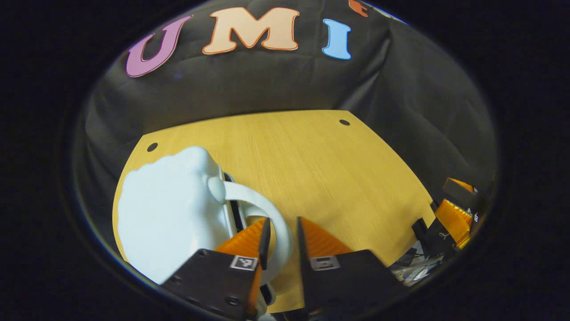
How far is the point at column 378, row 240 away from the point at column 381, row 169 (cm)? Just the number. 26.9
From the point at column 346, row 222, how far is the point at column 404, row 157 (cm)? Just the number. 94.2
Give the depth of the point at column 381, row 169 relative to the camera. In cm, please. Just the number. 39.9
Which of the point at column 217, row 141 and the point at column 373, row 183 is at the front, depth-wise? point at column 373, row 183
